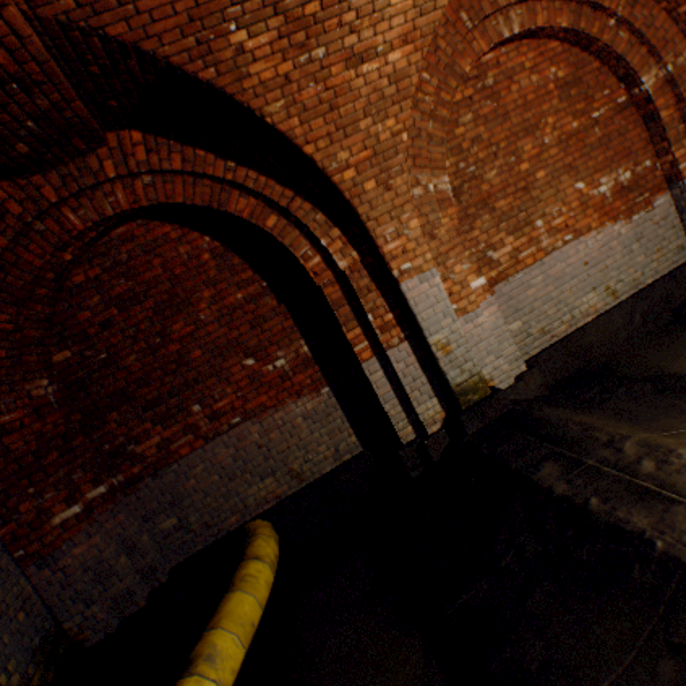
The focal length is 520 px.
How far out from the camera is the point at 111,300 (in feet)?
19.2

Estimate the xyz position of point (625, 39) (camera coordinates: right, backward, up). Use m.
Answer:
(3.55, -6.31, 3.80)

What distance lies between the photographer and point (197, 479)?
6.13m

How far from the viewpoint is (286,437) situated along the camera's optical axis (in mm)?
6315

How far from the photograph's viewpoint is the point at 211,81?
409cm

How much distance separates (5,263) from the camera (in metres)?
5.06

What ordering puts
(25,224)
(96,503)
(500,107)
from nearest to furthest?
(25,224)
(96,503)
(500,107)

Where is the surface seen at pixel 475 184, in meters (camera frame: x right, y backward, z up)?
(1.66, -6.34, 1.97)

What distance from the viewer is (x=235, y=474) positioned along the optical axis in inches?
245

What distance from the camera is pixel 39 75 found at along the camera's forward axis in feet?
11.5

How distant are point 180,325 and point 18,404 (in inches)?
67.3

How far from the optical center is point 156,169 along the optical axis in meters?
5.18

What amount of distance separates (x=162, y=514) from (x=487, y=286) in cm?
462

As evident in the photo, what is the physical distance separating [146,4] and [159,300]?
124 inches

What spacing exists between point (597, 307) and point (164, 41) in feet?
19.1

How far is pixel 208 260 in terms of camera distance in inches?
237

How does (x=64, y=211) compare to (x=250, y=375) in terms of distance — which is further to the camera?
(x=250, y=375)

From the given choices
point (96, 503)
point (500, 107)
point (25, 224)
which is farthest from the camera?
point (500, 107)

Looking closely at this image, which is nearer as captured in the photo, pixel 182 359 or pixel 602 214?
pixel 182 359

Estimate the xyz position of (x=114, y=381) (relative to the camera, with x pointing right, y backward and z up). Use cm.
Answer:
(-250, -589, -43)

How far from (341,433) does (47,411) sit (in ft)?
10.4

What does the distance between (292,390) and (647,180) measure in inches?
219
